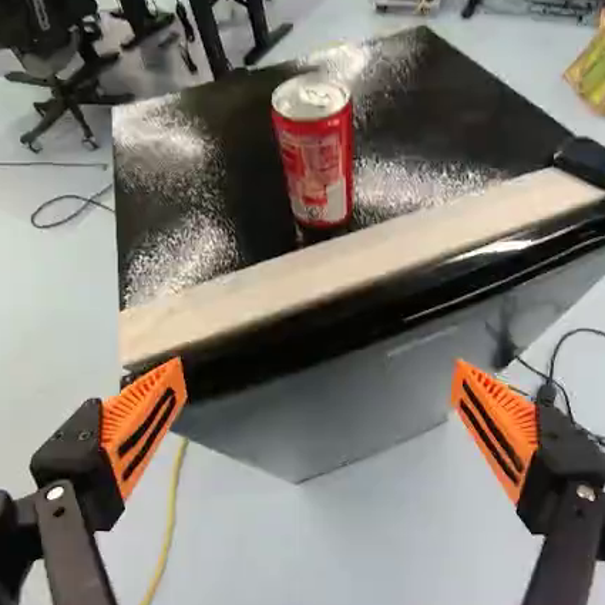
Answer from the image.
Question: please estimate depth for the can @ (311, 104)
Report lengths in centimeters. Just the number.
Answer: 23.1

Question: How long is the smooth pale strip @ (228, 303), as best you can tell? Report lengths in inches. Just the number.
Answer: 16.8

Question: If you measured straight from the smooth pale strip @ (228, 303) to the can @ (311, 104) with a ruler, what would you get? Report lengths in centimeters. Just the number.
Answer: 16.0

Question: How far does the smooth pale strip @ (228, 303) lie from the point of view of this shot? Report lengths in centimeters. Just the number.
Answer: 27.7

